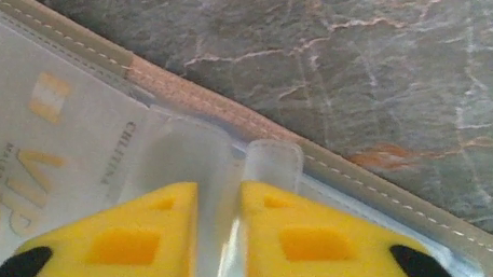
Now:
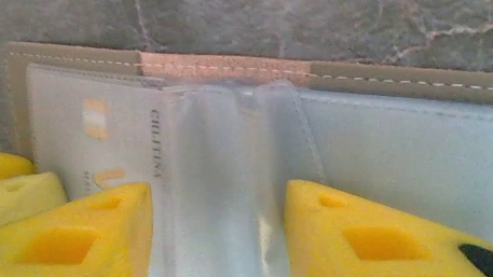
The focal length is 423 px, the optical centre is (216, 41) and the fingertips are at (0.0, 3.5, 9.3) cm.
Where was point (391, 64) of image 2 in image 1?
[298, 55]
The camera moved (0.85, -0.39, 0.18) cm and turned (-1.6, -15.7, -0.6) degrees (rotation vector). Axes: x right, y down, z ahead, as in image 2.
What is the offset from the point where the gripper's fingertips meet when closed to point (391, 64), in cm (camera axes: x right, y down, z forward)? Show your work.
Same point in image 1: (298, 55)
Lens distortion: small
With the camera's turn undone = (298, 55) rotated by (1.6, 15.7, 0.6) degrees = (428, 45)
Disparity in x = 428 − 391 = 37 px
Pixels from centre = 428 − 216 = 212 px
Depth = (focal length × move right − pixels from centre × move ahead) ÷ disparity = (423 × 0.85 − 212 × 0.18) ÷ 37 = (359.55 − 38.16) ÷ 37 = 321.39 ÷ 37 = 8.7 cm
Right of the camera = (x − centre x) × depth ÷ focal length = (391 − 216) × 8.7 ÷ 423 = 3.6 cm
Down from the camera = (y − centre y) × depth ÷ focal length = (64 − 41) × 8.7 ÷ 423 = 0.5 cm
Offset = (right, down, depth) − fingertips = (3.6, 0.5, 8.7) − (0.0, 3.5, 9.3) = (3.6, -3.0, -0.6) cm
Would closing now pinch that exact spot? no
